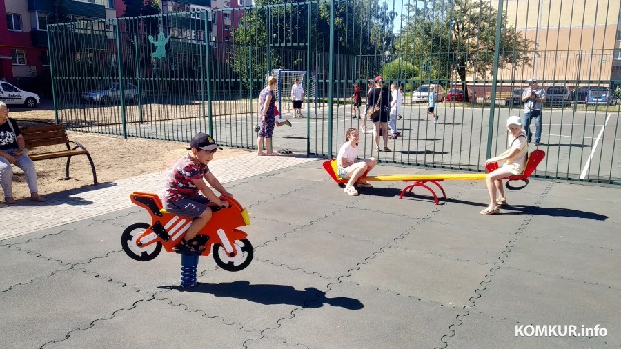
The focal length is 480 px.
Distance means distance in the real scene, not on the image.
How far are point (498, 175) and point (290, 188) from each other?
3169 mm

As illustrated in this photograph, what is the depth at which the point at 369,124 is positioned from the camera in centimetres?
1892

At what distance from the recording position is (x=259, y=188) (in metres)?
7.84

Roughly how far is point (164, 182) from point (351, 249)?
6.93 ft

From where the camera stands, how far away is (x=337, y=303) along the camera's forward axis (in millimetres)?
3916

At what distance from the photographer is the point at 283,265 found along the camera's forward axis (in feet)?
15.4

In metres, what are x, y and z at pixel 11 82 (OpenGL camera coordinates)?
(-22.42, 6.91, -36.28)

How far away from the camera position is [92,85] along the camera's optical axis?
48.1 feet

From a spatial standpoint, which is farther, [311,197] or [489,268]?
[311,197]

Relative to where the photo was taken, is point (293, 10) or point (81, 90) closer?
point (81, 90)

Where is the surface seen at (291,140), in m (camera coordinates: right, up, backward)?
(-0.56, 1.01, -14.30)

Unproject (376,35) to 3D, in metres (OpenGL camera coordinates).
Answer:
(1.28, 2.71, -9.44)

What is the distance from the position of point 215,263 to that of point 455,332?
238 cm

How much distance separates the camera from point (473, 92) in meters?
8.39

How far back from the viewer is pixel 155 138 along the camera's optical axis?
44.5 ft

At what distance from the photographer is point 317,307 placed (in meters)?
3.84

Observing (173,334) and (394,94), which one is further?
(394,94)

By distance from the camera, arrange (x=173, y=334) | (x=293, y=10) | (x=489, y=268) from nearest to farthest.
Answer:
(x=173, y=334), (x=489, y=268), (x=293, y=10)

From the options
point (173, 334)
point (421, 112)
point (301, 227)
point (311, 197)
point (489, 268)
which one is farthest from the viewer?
point (421, 112)

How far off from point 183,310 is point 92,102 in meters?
13.3

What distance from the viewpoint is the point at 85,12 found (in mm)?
43688

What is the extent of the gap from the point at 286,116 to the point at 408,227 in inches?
675

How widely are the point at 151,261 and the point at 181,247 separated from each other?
2.68 ft
